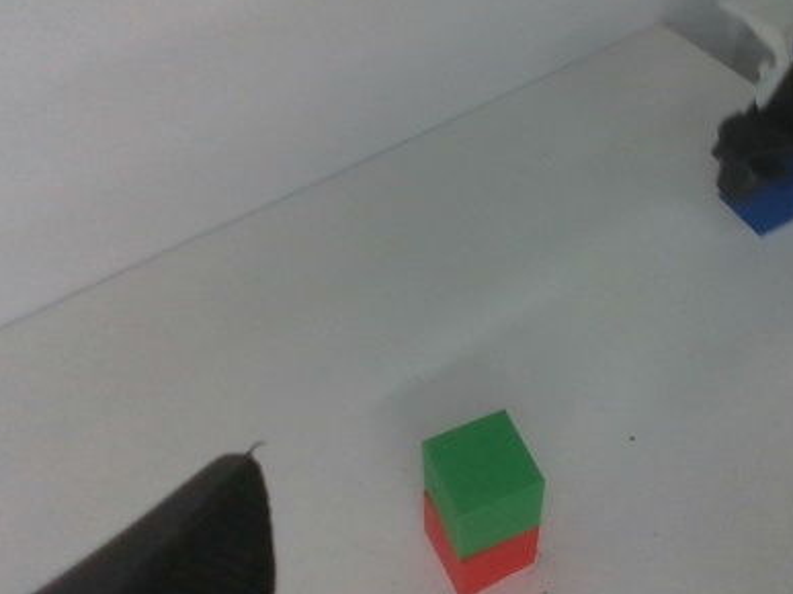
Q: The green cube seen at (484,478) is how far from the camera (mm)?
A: 484
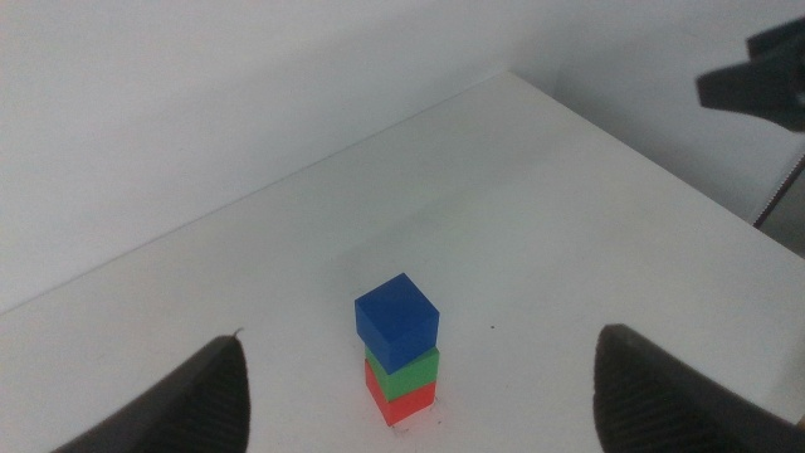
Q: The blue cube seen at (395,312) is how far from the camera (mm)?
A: 450
